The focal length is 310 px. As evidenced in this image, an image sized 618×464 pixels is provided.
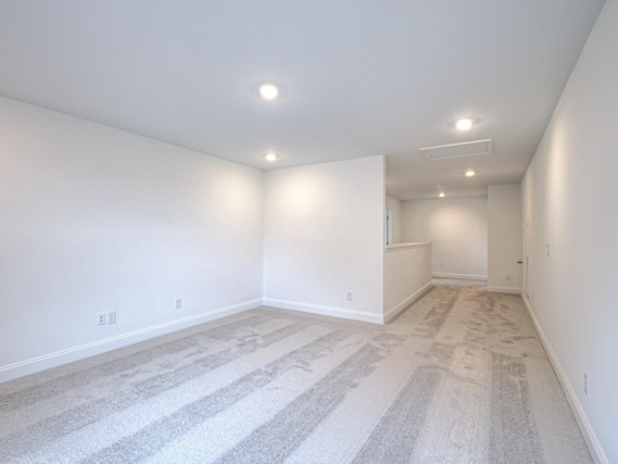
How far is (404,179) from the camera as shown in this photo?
6.19 m

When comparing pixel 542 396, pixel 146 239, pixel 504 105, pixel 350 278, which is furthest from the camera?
pixel 350 278

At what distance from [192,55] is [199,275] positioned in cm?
294

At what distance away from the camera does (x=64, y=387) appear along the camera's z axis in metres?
2.45

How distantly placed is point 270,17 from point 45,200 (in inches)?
104

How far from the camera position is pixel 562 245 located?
2.50 metres

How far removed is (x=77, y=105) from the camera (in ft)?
9.15

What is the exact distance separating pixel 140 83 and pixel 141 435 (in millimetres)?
2420

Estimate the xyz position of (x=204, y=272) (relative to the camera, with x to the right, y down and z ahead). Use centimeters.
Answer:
(-145, 56, 434)

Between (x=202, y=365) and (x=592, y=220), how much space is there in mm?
3074

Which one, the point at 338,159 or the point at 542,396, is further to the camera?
the point at 338,159

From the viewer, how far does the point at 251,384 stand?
248 cm

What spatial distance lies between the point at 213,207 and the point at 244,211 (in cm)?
64

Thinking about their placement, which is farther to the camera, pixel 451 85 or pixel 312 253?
pixel 312 253

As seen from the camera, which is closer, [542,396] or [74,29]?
[74,29]

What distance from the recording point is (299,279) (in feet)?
16.4

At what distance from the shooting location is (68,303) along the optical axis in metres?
2.96

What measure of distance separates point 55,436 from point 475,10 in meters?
3.33

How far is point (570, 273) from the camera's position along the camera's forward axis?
2.23 meters

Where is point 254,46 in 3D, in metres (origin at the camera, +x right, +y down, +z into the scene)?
(-0.33, -1.13, 1.90)

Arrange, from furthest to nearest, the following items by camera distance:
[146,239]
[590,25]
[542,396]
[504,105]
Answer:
[146,239], [504,105], [542,396], [590,25]

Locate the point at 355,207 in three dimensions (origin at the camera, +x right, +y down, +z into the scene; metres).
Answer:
(0.68, -0.36, 4.49)

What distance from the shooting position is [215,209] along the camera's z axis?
4.50m
